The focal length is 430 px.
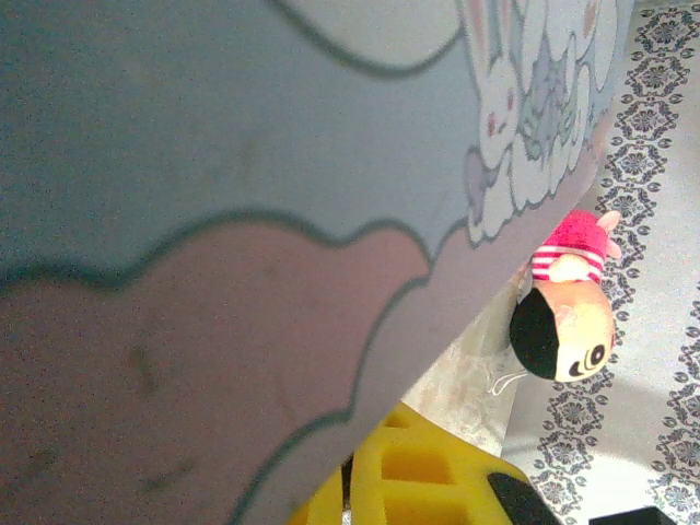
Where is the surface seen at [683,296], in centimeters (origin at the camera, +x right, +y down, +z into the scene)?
(43.8, 4.0, 54.7)

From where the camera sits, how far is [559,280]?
42.0 centimetres

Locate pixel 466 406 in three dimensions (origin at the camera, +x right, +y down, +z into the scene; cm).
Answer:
(10.6, 12.0, 36.7)

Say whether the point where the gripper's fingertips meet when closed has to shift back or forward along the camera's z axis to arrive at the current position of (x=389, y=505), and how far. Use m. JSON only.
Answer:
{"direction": "back", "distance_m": 0.037}

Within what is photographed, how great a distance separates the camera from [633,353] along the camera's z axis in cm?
57.1

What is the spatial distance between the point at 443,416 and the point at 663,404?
419 mm

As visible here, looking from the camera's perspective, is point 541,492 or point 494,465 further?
point 541,492

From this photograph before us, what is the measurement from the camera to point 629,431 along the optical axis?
22.31 inches

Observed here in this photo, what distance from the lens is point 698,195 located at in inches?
21.54

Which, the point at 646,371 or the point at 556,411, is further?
the point at 556,411

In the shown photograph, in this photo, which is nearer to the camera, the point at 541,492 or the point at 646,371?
the point at 646,371

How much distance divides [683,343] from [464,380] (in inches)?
15.48

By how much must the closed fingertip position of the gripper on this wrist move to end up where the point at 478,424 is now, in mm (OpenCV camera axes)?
(132, 121, 325)

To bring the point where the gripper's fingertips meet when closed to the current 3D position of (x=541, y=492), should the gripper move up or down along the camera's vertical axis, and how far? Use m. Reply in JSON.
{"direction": "down", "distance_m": 0.294}

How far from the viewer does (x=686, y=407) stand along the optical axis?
538mm

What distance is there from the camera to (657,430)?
55.1 centimetres

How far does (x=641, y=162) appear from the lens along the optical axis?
583 millimetres

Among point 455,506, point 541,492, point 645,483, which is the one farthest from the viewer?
point 541,492

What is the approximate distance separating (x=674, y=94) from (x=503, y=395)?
0.46 m

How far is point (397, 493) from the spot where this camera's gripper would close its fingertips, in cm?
3.6

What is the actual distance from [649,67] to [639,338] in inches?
14.66

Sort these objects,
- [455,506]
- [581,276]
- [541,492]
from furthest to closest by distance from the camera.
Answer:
[541,492] > [581,276] > [455,506]

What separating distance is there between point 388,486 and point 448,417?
29.1cm

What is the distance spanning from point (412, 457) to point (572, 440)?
65.1 cm

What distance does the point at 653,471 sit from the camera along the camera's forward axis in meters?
0.55

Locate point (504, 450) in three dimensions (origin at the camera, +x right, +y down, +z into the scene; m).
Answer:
(0.246, 0.279, 0.648)

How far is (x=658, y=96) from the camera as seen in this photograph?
578 mm
